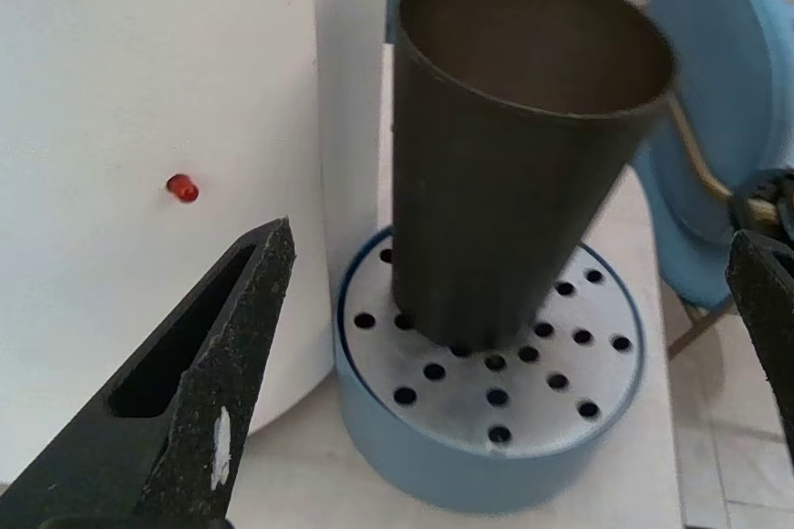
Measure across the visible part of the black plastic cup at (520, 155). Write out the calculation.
True size ~ 7.0 cm
Endpoints: (394, 153), (631, 158)
Size in the image = sqrt((631 - 394)**2 + (158 - 153)**2) = 237 px
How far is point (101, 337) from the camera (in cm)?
16.8
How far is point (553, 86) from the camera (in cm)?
20.9
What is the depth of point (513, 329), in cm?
22.4
